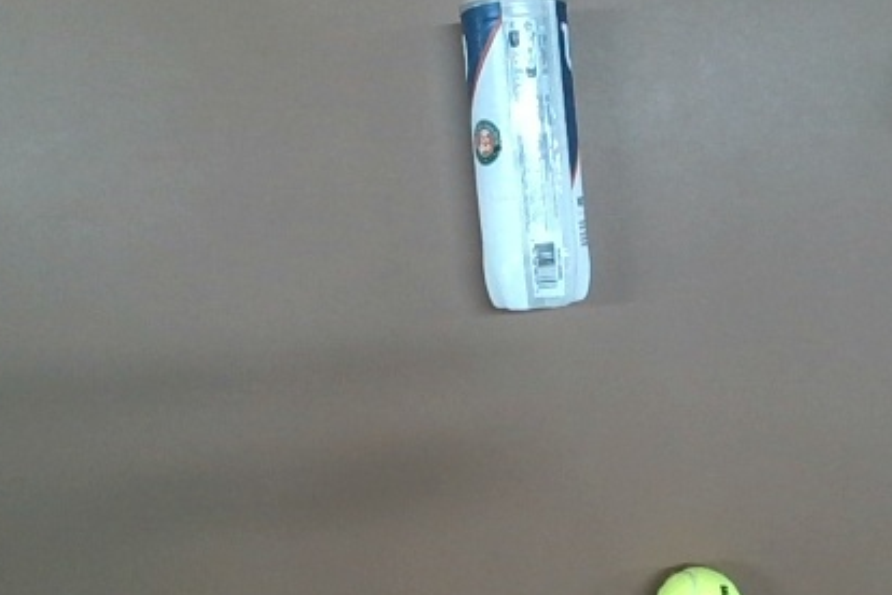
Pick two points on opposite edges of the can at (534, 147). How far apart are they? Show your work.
True size ~ 7.1 cm
Endpoints: (472, 154), (575, 144)
Size in the image = sqrt((575 - 472)**2 + (154 - 144)**2) = 103 px
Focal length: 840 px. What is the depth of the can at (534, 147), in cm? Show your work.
Distance from the camera = focal length * true size / size in the image = 840 * 7.1 / 103 = 57.9 cm
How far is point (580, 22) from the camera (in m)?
0.606
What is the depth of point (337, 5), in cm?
60.8
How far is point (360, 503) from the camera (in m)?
0.667
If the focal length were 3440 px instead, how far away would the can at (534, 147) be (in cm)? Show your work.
Distance from the camera = focal length * true size / size in the image = 3440 * 7.1 / 103 = 237.1 cm
